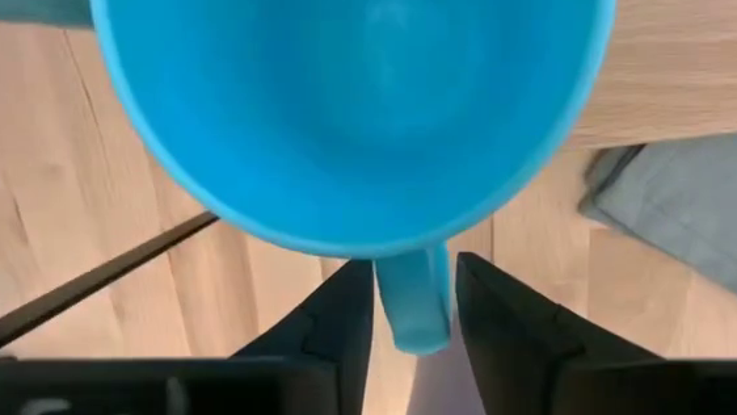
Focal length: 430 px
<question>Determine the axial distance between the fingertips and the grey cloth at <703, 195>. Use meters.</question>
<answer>roughly 0.081 m</answer>
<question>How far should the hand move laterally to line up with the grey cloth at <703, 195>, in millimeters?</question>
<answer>right: 132 mm</answer>
